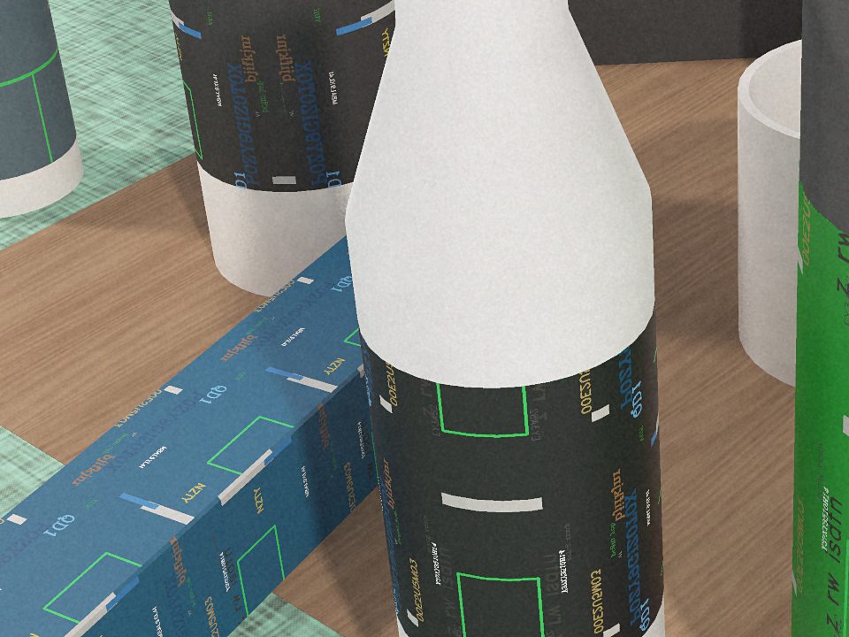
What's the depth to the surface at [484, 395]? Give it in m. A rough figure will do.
0.35 meters
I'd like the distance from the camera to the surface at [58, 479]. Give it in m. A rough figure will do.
0.47 meters
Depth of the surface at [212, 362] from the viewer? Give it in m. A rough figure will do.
0.51 meters
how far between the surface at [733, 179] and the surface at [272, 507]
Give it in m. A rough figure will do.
0.25 meters
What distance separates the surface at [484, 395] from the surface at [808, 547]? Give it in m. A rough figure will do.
0.07 meters
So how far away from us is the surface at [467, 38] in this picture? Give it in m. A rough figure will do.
0.33 meters
